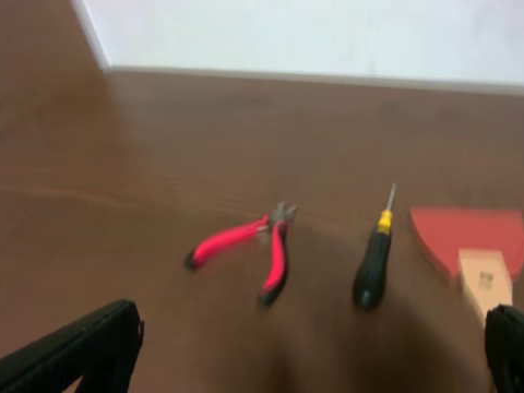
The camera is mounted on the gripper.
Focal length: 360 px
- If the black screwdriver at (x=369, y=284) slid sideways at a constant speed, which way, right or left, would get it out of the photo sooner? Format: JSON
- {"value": "right"}
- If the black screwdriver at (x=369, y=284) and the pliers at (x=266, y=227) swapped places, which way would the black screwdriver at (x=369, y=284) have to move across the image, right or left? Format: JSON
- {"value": "left"}
